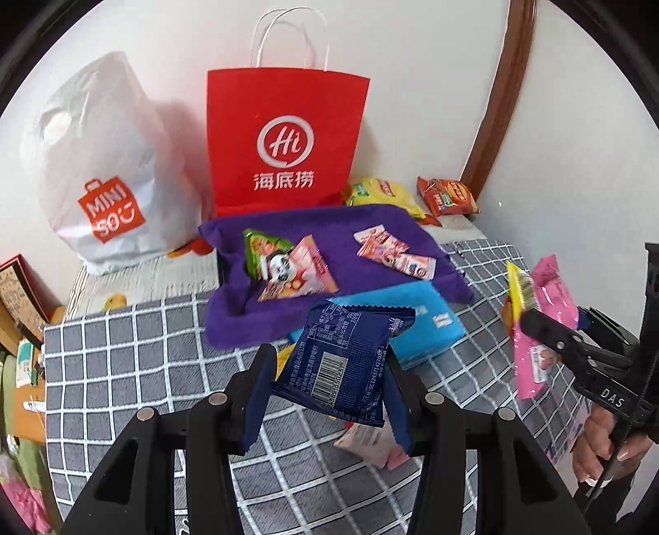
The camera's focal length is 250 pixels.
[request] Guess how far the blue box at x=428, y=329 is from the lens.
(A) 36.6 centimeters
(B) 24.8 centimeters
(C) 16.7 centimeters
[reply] B
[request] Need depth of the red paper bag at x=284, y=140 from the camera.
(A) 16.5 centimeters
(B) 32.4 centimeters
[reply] B
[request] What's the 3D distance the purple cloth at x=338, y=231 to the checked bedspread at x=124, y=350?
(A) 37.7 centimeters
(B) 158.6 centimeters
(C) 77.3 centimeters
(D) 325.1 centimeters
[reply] A
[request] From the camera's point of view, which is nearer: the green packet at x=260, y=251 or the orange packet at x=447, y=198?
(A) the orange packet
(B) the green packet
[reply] B
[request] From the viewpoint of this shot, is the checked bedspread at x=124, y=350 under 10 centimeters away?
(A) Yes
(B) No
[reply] B
